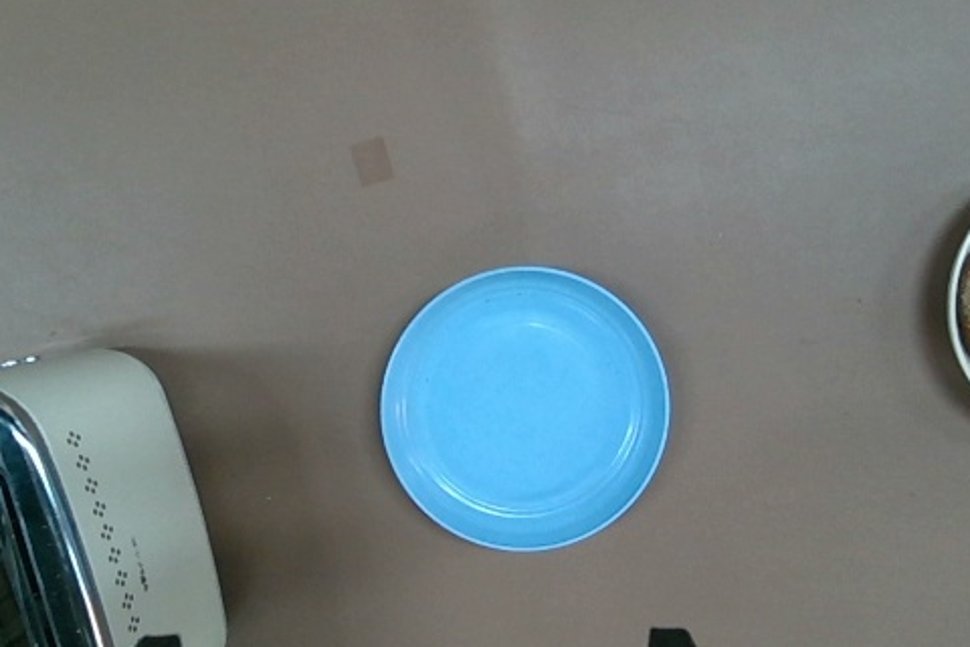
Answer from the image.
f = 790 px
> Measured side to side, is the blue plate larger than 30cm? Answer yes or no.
No
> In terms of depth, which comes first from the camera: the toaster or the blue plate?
Out of the toaster and the blue plate, closest to the camera is the toaster.
